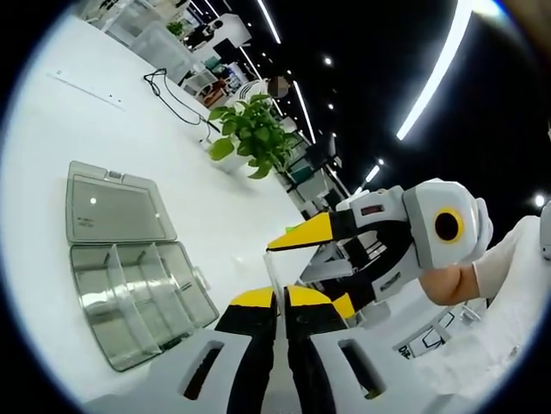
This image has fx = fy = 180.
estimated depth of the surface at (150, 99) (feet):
1.4
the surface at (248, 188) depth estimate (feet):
2.6
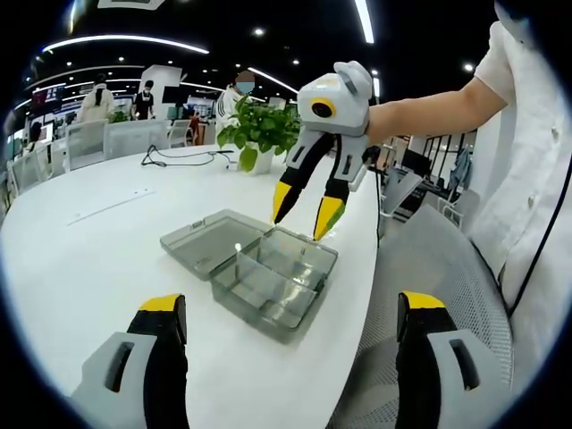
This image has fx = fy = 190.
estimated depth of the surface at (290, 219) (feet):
1.5
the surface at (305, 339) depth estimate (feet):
0.6
